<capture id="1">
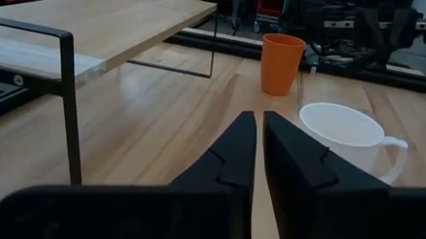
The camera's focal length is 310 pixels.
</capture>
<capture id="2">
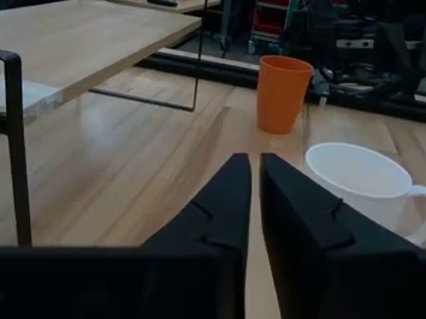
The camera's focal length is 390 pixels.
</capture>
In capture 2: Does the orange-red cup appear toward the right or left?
Right.
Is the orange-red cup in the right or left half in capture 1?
Right.
